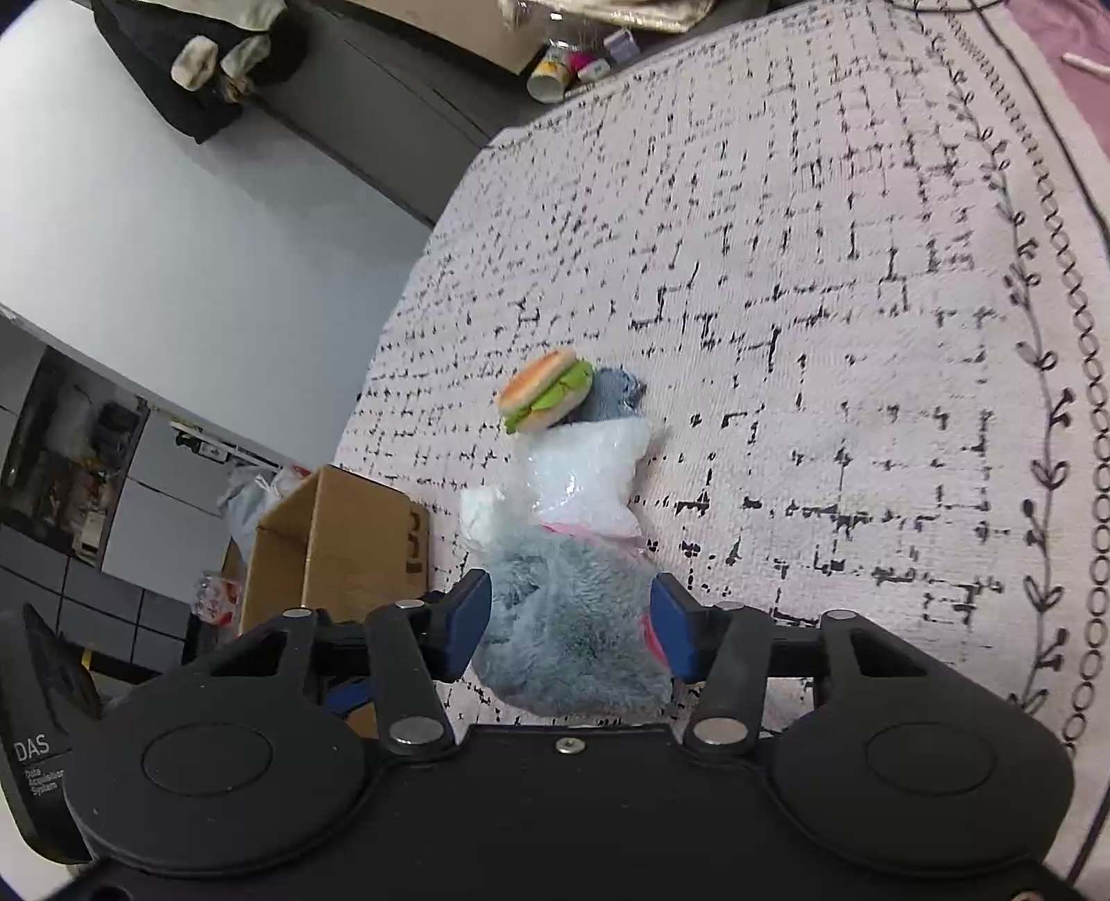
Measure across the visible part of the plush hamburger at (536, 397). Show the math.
Real size: about 5.3 cm
Opposite edges: (504, 422), (585, 361)
Size in the image = sqrt((585 - 504)^2 + (422 - 361)^2) = 101 px
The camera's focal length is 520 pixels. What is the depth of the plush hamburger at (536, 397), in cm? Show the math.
Depth = focal length * real size / size in the image = 520 * 5.3 / 101 = 27.3 cm
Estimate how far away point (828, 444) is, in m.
0.191
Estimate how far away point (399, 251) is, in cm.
157.6
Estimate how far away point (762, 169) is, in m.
0.279
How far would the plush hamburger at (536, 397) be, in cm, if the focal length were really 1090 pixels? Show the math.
Depth = focal length * real size / size in the image = 1090 * 5.3 / 101 = 57.2 cm
